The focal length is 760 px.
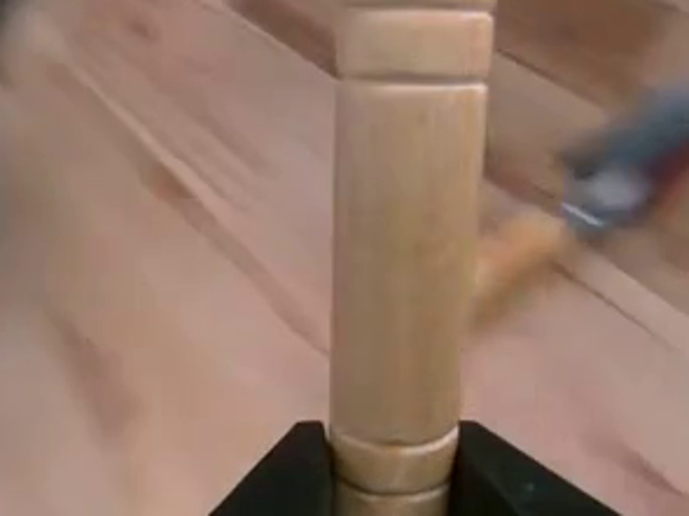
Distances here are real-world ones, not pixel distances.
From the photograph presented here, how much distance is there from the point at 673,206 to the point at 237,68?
0.238 metres

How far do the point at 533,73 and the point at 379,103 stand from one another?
9.57 inches

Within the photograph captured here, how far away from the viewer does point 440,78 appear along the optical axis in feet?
0.262

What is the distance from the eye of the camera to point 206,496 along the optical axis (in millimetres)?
328

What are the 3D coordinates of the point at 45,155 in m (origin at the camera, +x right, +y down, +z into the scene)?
(-0.191, -0.065, 0.483)

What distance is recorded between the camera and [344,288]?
0.286 ft

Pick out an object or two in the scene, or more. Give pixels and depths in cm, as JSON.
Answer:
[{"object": "wooden handle", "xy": [409, 204], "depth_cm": 8.2}]

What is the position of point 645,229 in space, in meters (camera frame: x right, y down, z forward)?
(0.102, -0.009, 0.261)

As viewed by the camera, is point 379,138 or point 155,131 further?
point 155,131

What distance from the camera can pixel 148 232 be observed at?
0.405 m

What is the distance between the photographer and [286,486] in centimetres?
8.0

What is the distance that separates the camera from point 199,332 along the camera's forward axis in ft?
1.185

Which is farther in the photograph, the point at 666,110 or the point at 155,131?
the point at 155,131

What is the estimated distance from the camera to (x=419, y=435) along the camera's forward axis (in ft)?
0.289

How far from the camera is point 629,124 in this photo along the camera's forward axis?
0.277 m

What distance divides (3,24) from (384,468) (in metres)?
0.578

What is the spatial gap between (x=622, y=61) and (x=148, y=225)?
24.6 cm

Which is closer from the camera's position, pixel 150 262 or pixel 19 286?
pixel 150 262
